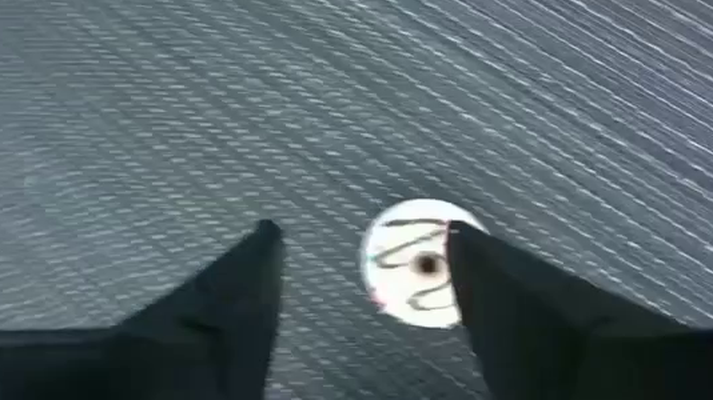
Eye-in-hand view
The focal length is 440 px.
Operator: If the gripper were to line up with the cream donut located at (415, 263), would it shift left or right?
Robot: Right
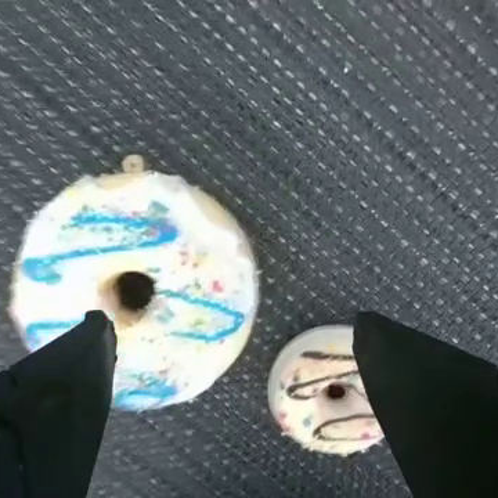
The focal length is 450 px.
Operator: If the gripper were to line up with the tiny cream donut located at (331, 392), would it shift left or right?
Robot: Right
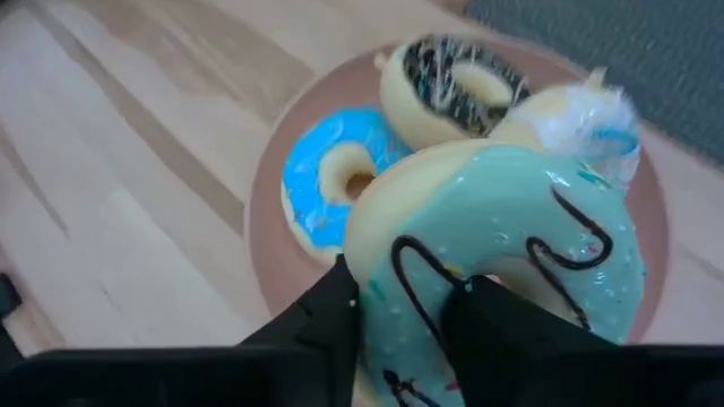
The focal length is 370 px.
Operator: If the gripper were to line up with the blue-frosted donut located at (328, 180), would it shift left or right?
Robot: Left
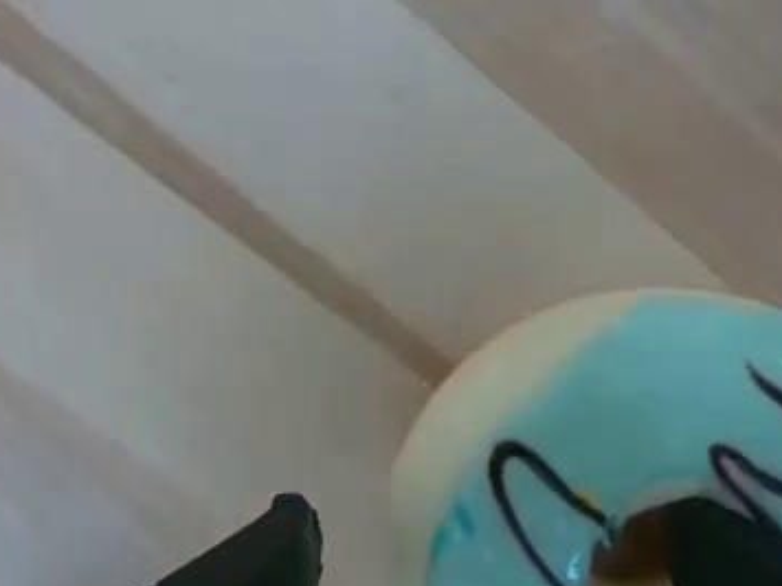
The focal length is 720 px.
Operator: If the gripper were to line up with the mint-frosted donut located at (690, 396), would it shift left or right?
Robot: Right
